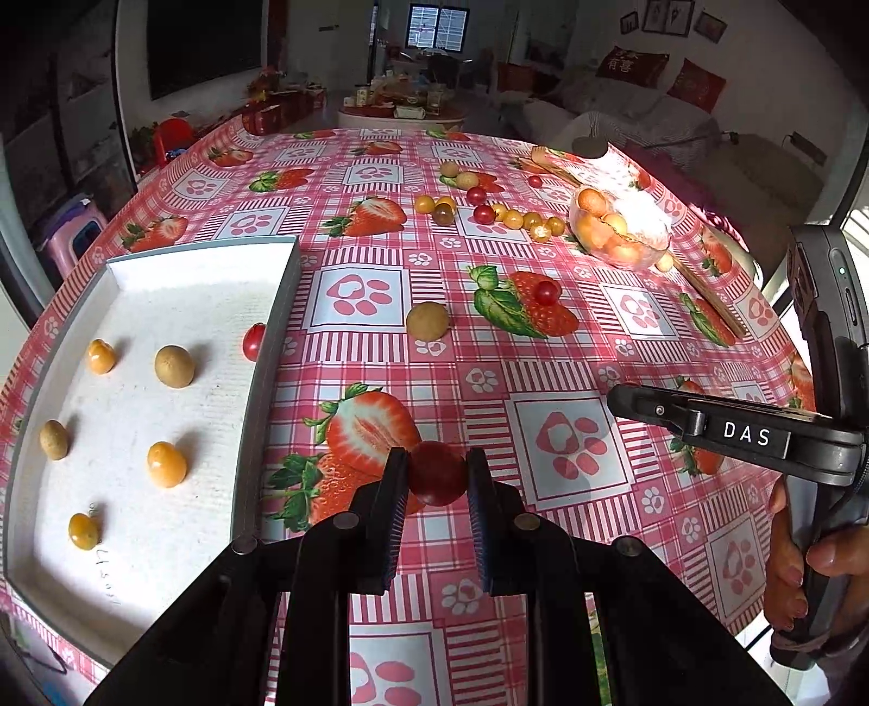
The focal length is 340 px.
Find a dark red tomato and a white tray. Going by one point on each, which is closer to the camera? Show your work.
Dark red tomato: pixel (435, 471), depth ≈ 10.9 cm
White tray: pixel (197, 297), depth ≈ 21.3 cm
Depths: 10.9 < 21.3
Closer: dark red tomato
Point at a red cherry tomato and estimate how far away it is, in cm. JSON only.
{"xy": [484, 214], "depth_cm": 31.2}
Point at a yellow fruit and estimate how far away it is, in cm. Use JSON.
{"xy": [423, 204], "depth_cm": 31.0}
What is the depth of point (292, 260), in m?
0.209
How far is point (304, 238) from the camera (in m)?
0.277
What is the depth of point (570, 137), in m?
1.282
